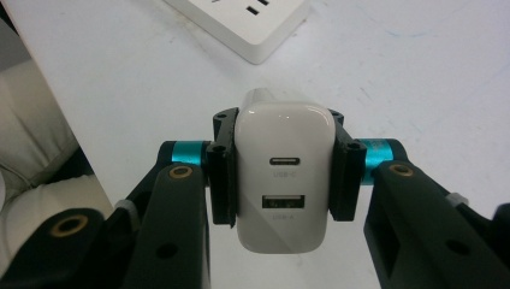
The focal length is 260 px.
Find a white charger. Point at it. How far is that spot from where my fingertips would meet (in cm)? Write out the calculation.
Where the fingertips would meet: at (275, 159), depth ≈ 11.2 cm
White charger: at (284, 137), depth ≈ 9.1 cm
Ahead = object depth − fingertip depth = 9.1 − 11.2 = -2.1 cm
Right of the fingertips ≈ 0.1 cm
Down from the fingertips ≈ -0.9 cm
Distance = √(ahead² + right² + down²) = √((-2.1)² + 0.1² + (-0.9)²) = 2.3 cm
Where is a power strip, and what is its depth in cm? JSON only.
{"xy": [251, 24], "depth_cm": 23.0}
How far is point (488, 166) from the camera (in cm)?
21.6
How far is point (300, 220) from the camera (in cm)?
9.9
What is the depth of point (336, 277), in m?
0.194
